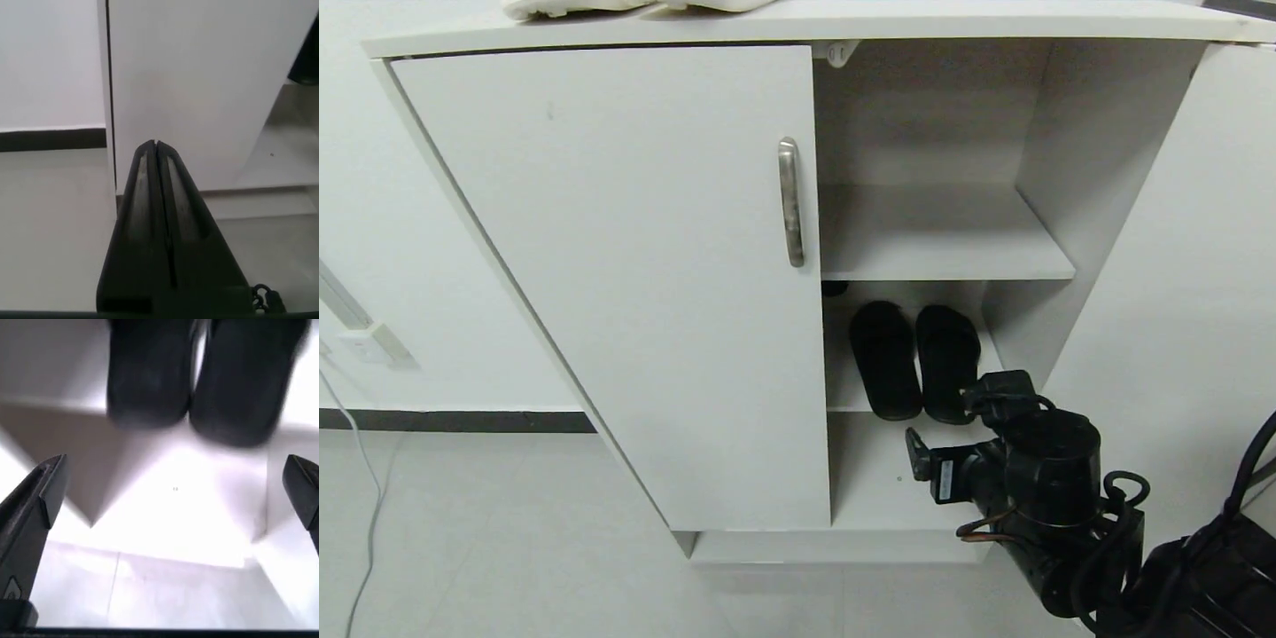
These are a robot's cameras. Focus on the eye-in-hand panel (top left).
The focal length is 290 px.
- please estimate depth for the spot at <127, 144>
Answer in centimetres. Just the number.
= 51.1
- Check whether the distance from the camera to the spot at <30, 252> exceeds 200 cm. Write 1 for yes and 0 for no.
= 0
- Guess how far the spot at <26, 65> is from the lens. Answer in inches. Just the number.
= 26.2
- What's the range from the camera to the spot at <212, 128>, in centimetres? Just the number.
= 51.9
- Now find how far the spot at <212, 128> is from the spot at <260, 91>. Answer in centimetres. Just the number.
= 9.7
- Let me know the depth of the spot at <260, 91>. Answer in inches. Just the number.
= 18.8
